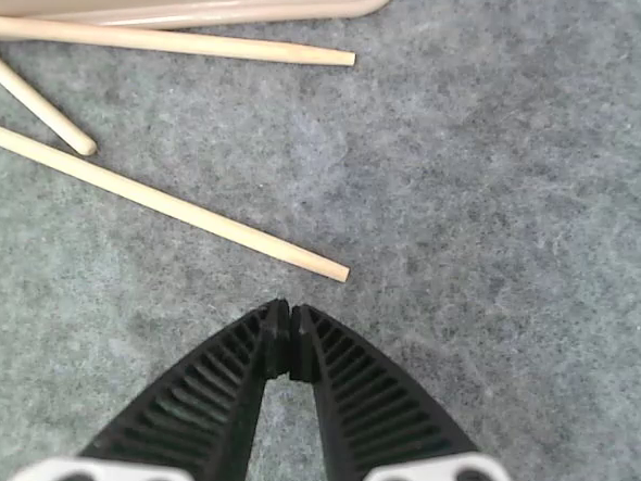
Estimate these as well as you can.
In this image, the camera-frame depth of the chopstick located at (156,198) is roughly 14.7 cm.
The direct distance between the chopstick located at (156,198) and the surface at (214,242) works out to 2.2 cm.
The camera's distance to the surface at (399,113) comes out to 15.1 cm.
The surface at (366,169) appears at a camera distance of 14.9 cm.
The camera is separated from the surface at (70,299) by 14.6 cm.
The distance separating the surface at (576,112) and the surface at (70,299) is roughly 16.2 cm.
